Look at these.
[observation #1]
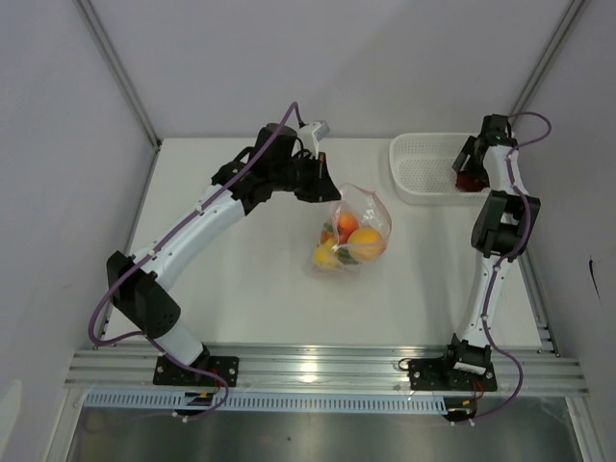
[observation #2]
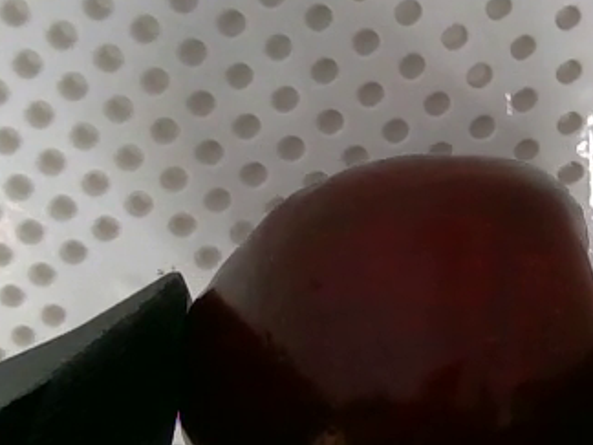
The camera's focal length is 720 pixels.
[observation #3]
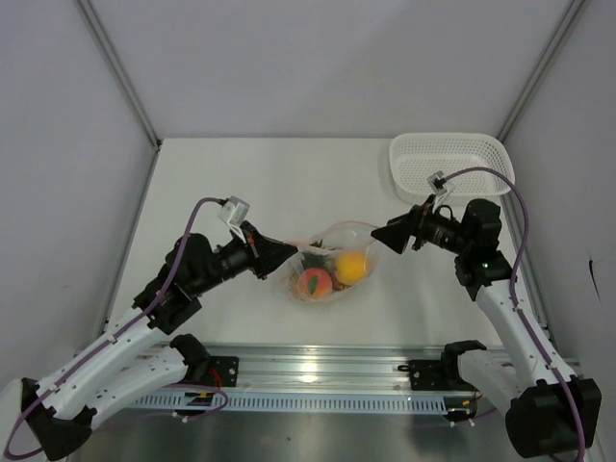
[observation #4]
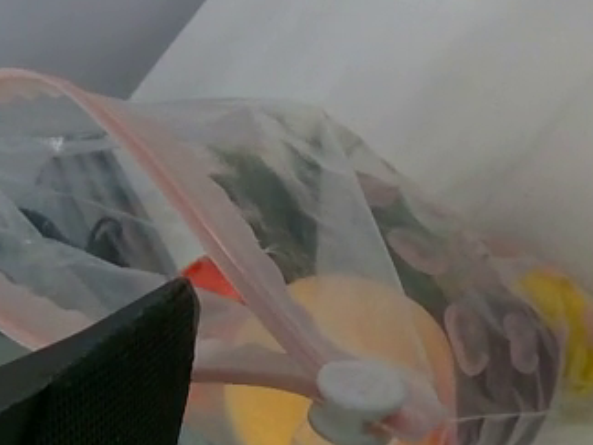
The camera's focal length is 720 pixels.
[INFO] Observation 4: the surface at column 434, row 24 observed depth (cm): 55.6
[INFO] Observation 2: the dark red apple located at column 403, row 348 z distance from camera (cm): 10.4
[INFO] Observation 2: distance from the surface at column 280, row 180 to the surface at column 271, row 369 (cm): 7.4
